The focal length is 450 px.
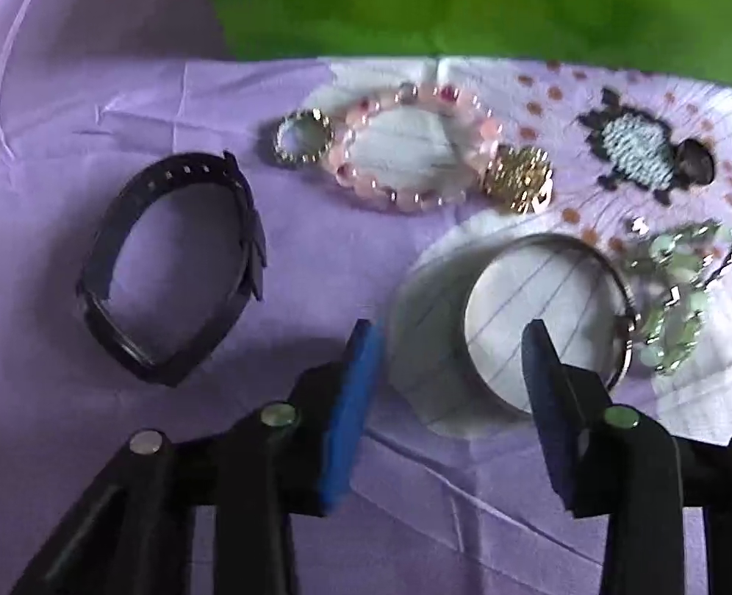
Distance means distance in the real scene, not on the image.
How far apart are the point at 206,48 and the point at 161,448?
0.160m

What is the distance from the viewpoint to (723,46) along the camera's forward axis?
0.125 meters

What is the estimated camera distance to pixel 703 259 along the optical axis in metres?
0.133

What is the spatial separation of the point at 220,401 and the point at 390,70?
0.132 meters

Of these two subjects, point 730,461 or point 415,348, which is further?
point 415,348

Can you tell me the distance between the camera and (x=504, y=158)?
0.136 m

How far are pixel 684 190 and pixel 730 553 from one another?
0.143m

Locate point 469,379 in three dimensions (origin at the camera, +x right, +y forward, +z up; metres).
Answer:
(0.030, 0.132, -0.025)

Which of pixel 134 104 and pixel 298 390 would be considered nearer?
pixel 298 390

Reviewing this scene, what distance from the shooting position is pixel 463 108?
5.93 inches

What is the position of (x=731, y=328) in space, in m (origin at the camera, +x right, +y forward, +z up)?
(0.133, 0.127, -0.018)

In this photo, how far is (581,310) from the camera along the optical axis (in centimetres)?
13.4

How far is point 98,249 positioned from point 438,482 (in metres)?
0.123

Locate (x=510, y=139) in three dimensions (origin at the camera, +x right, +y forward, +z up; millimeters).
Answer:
(51, 149, 56)

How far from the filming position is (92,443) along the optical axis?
13.1 cm

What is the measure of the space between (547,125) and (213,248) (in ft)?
0.419

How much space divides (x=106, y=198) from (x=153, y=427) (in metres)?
0.084

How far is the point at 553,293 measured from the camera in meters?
0.136

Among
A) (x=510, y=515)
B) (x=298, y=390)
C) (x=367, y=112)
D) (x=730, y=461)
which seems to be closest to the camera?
(x=730, y=461)

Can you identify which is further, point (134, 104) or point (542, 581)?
point (134, 104)

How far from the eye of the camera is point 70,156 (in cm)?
15.6

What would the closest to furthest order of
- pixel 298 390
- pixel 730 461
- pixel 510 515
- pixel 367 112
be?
pixel 730 461 < pixel 298 390 < pixel 510 515 < pixel 367 112

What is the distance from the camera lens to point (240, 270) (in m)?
0.123
